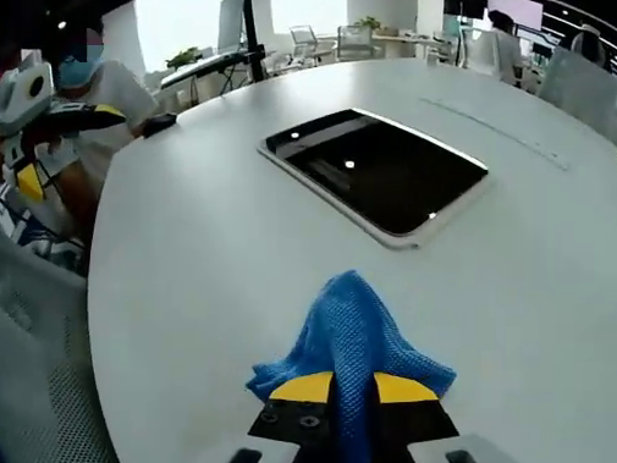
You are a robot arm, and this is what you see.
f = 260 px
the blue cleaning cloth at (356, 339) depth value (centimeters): 11.3
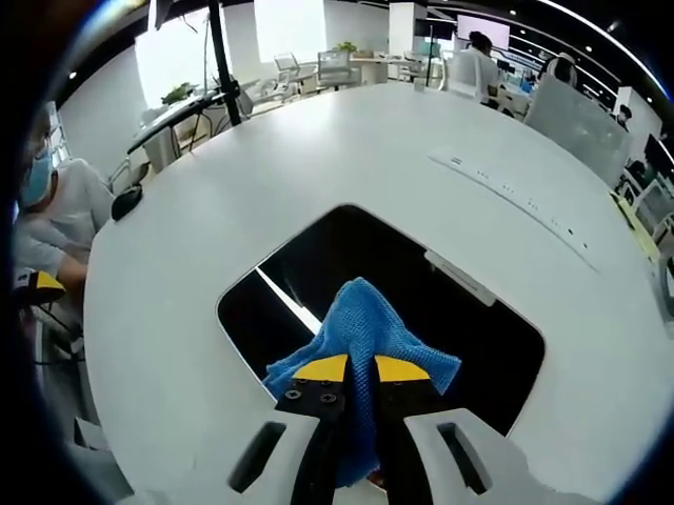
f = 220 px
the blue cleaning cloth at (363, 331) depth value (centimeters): 12.0
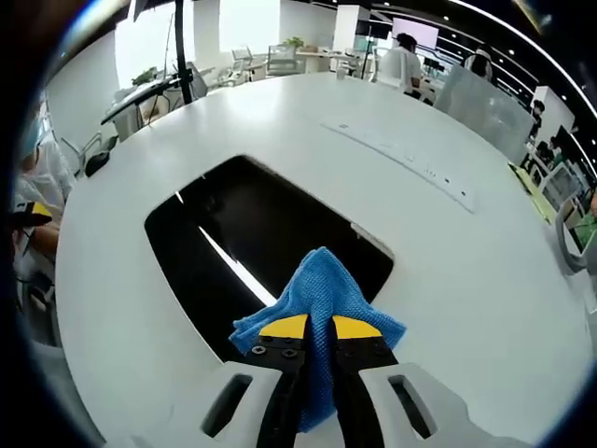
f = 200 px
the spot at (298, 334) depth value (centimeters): 8.6
